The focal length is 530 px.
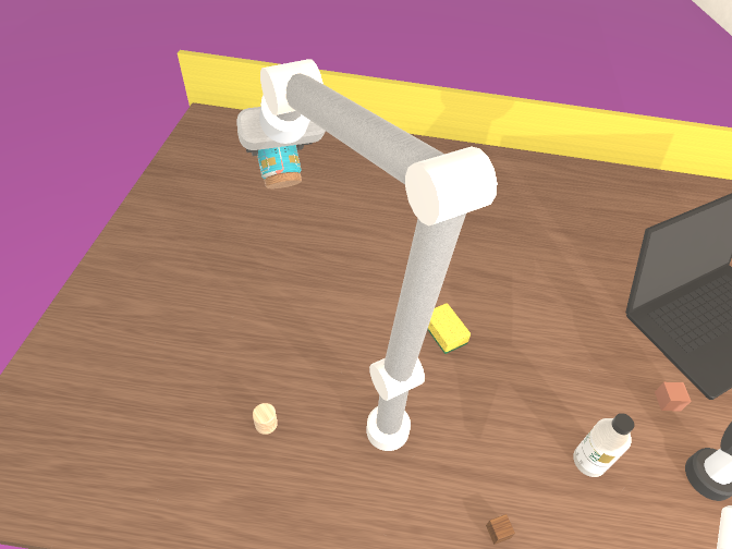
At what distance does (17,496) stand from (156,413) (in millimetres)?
220

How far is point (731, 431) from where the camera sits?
0.81m

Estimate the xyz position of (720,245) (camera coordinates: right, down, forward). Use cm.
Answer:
(79.9, -6.6, 116.1)

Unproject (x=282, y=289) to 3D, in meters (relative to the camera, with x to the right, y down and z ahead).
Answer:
(-0.175, 0.030, 1.141)

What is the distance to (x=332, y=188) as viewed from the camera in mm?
1360

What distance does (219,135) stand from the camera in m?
1.49

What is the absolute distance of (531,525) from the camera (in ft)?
2.77

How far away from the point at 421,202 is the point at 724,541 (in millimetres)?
565

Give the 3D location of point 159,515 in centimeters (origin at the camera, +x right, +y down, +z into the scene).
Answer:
(-31.6, 37.0, 84.1)

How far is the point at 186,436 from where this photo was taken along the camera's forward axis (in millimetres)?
925

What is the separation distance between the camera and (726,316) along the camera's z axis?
3.679 feet

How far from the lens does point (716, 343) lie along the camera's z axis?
3.524 ft

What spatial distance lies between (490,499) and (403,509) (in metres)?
0.14

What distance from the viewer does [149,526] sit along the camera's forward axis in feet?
2.72

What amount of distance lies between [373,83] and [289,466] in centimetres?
100.5

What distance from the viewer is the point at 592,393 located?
100.2 cm
